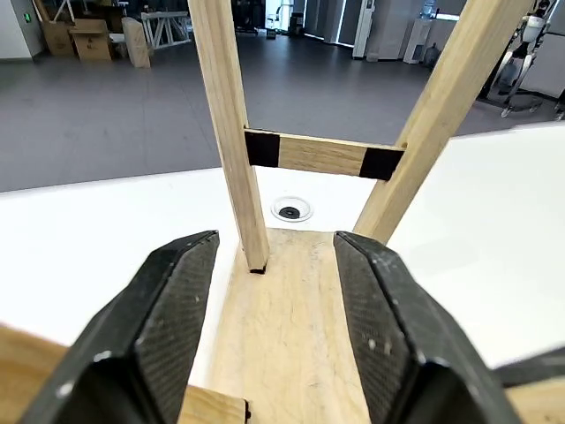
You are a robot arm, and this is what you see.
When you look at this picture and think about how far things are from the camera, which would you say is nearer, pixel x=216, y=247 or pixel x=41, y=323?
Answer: pixel x=216, y=247
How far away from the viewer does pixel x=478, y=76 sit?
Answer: 139 millimeters
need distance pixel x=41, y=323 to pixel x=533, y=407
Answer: 285 millimeters
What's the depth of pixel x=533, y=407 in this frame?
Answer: 83 millimeters
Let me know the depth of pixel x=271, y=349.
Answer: 197 millimeters
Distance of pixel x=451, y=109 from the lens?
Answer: 152 millimeters
